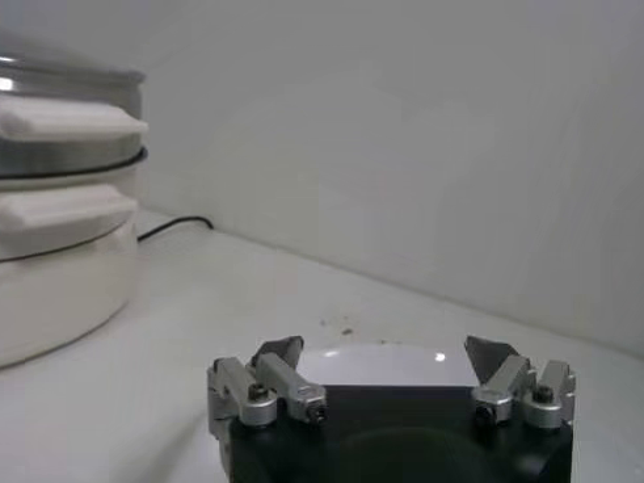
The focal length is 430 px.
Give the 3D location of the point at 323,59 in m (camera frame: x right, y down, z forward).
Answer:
(0.003, -0.233, 0.554)

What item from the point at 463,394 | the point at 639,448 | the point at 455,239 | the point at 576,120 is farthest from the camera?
the point at 455,239

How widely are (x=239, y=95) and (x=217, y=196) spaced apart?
15.5cm

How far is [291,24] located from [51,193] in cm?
38.2

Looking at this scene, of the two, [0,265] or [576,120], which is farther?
[576,120]

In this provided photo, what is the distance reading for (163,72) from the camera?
67.2 cm

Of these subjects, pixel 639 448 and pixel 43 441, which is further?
pixel 639 448

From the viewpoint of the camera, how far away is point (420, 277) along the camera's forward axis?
56.9cm

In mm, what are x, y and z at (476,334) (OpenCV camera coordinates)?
(182, 108, 487)

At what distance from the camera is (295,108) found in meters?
0.587

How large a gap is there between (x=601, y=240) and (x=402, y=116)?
0.910 ft

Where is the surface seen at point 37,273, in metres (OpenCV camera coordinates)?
(-0.207, 0.024, 0.335)

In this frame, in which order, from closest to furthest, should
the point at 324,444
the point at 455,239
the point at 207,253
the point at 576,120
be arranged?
the point at 324,444 < the point at 576,120 < the point at 455,239 < the point at 207,253

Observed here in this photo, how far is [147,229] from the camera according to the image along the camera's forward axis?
0.665 m

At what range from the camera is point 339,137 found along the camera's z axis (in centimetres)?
57.0

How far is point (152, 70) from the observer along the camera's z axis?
680mm

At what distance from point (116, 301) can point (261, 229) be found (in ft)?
0.891

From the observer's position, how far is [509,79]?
0.462 m

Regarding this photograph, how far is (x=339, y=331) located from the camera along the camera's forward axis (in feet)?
1.504

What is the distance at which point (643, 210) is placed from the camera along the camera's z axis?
43.5 centimetres

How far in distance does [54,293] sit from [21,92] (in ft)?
0.486

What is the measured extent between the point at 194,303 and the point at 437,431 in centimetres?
38.3
